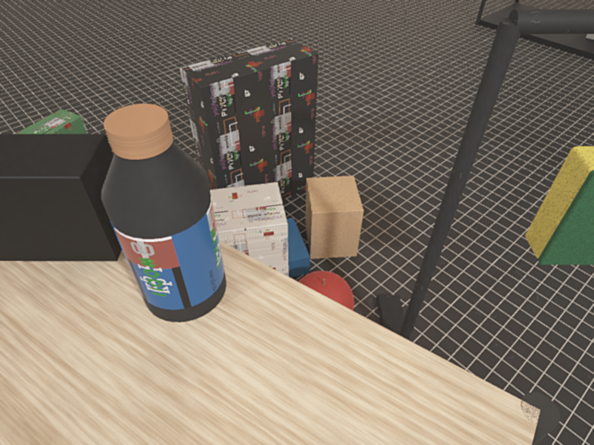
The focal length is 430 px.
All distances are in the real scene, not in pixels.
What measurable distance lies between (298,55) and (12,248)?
414 millimetres

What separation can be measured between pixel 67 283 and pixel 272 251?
19.2 cm

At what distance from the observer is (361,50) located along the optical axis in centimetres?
115.8

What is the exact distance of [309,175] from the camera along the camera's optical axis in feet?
2.36

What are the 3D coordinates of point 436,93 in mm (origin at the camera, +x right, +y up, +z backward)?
(322, 300, -986)

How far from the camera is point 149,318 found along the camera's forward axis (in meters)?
0.28

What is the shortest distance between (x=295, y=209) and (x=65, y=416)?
1.631 feet

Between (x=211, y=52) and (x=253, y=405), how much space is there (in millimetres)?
1082

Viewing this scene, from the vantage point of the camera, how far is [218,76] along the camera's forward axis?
0.53 meters

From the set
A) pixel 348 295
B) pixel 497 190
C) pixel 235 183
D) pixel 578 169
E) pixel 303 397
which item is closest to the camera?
pixel 303 397

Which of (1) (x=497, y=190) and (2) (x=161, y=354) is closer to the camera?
(2) (x=161, y=354)

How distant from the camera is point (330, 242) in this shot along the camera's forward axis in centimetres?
60.1

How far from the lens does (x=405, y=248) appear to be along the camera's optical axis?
2.100 feet

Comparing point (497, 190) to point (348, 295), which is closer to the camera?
point (348, 295)

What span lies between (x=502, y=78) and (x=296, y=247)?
0.37 m

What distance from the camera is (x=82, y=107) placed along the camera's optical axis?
3.056ft

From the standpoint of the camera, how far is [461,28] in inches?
50.09

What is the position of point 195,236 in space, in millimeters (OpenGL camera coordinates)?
(-56, -8, -238)

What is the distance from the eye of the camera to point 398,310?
547mm

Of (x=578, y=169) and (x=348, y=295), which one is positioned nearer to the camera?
(x=578, y=169)

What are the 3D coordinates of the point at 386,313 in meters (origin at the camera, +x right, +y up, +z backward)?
(0.114, -0.116, -0.544)

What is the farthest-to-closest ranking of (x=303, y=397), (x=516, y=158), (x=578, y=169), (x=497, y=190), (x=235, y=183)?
(x=516, y=158) → (x=497, y=190) → (x=235, y=183) → (x=578, y=169) → (x=303, y=397)

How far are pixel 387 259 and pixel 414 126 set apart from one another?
37.8cm
